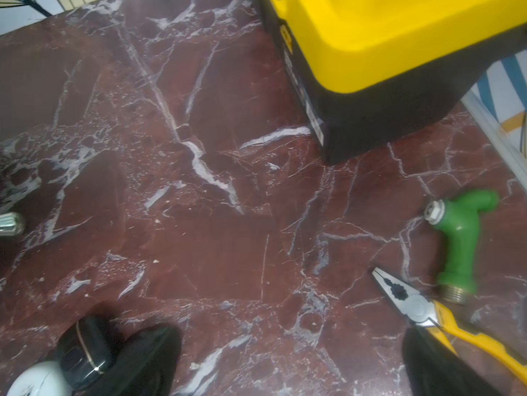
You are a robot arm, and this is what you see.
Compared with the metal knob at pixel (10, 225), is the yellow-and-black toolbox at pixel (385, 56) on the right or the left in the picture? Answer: right
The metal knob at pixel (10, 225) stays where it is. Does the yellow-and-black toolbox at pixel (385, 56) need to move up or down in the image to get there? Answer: down
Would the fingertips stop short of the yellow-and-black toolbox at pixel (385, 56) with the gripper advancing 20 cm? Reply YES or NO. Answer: NO
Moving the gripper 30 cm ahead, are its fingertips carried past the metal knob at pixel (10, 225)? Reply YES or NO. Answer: YES
